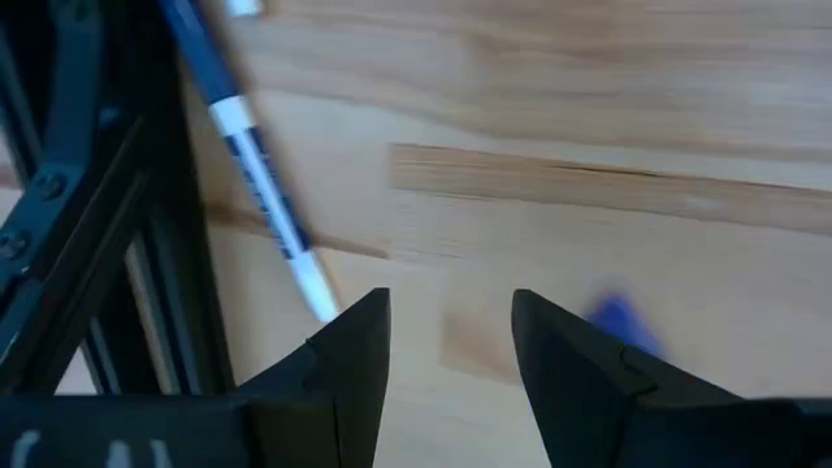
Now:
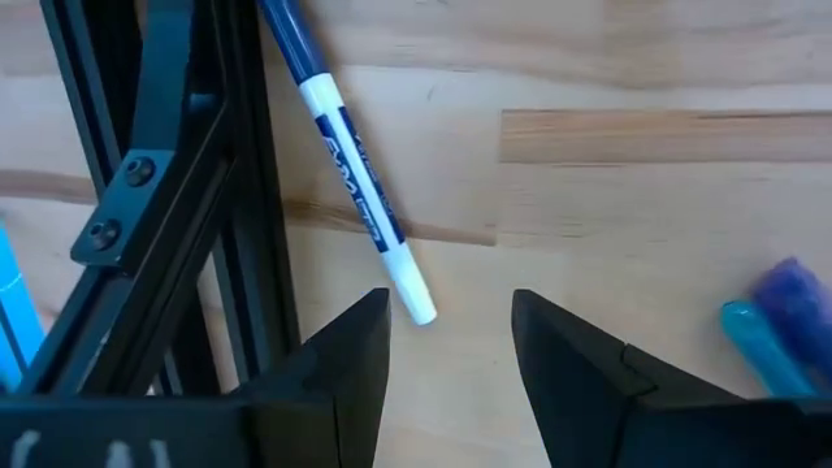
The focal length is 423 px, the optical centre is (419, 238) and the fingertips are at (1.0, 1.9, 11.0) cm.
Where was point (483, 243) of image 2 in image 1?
[378, 255]
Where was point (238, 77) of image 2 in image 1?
[152, 94]
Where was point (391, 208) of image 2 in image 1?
[297, 220]
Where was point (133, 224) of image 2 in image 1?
[42, 235]
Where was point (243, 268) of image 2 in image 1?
[164, 263]
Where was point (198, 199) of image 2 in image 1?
[111, 208]
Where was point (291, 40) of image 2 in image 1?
[200, 66]
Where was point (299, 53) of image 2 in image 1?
[208, 78]
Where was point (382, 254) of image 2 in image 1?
[289, 260]
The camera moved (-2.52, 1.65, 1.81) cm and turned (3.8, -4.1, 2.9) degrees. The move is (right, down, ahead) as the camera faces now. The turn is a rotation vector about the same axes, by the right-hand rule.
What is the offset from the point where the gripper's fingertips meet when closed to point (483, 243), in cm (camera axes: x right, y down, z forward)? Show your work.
Same point in image 1: (378, 255)
Lens distortion: small
Without the rotation = (378, 255) rotated by (-3.8, 4.1, -2.9) degrees = (410, 284)
Disparity in x = 410 - 483 = -73 px
Pixels from centre = 410 - 419 = -9 px
Depth = (focal length × move right - pixels from centre × move ahead) / disparity = (423 × (-2.52) - (-9) × 1.81) / (-73) = (-1065.96 - (-16.29)) / (-73) = -1049.67 / (-73) = 14.4 cm
Right of the camera = (x - centre x) × depth / focal length = (483 - 419) × 14.4 / 423 = 2.2 cm
Down from the camera = (y - centre y) × depth / focal length = (243 - 238) × 14.4 / 423 = 0.2 cm
From the fingertips = (right, down, depth) - fingertips = (2.2, 0.2, 14.4) - (1.0, 1.9, 11.0) = (1.2, -1.7, 3.4) cm
Is that point where the fingertips would close? no
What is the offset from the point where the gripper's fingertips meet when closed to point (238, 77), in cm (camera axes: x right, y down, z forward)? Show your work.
Same point in image 1: (152, 94)
Lens distortion: small
Without the rotation = (152, 94) rotated by (-3.8, 4.1, -2.9) degrees = (191, 142)
Disparity in y = 142 - 77 = 65 px
Pixels from centre = 142 - 238 = -96 px
Depth = (focal length × move down - pixels from centre × move ahead) / disparity = (423 × 1.65 - (-96) × 1.81) / 65 = (697.95 - (-173.76)) / 65 = 871.71 / 65 = 13.4 cm
Right of the camera = (x - centre x) × depth / focal length = (238 - 419) × 13.4 / 423 = -5.7 cm
Down from the camera = (y - centre y) × depth / focal length = (77 - 238) × 13.4 / 423 = -5.1 cm
From the fingertips = (right, down, depth) - fingertips = (-5.7, -5.1, 13.4) - (1.0, 1.9, 11.0) = (-6.7, -7.0, 2.4) cm
Is that point where the fingertips would close? no
